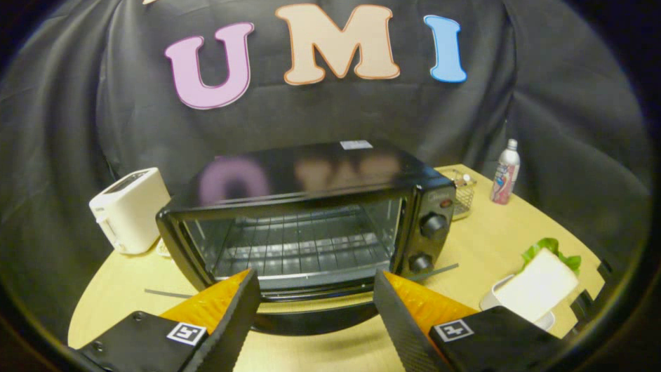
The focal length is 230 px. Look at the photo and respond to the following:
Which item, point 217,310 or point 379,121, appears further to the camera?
point 379,121

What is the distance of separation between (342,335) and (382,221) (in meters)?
0.186

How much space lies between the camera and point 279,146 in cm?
67.5

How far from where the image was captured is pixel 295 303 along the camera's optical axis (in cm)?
29.1

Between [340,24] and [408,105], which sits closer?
[340,24]

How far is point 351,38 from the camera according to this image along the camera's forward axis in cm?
54.4

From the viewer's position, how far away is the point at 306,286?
274 millimetres

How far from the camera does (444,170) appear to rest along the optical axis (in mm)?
759

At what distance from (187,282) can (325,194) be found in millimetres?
313

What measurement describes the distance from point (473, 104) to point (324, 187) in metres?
0.815

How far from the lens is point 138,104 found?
518 mm

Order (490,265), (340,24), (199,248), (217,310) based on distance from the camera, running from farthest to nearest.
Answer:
(340,24), (490,265), (199,248), (217,310)

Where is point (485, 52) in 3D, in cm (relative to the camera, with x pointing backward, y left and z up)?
(-59.9, -63.2, 61.2)

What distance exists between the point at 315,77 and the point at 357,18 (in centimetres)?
27.1

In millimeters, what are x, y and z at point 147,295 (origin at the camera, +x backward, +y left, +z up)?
(-258, 318, -220)

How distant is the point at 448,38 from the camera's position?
57.2cm

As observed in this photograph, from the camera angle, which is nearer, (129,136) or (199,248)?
(199,248)

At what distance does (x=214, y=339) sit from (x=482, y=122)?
39.81 inches

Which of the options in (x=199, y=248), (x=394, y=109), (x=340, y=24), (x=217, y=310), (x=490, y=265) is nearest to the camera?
(x=217, y=310)

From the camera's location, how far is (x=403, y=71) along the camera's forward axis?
0.623 metres

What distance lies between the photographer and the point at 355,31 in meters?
0.536

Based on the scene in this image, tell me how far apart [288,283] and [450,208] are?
231 millimetres

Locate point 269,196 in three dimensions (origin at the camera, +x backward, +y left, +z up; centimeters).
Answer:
(-21.2, 5.7, -1.1)
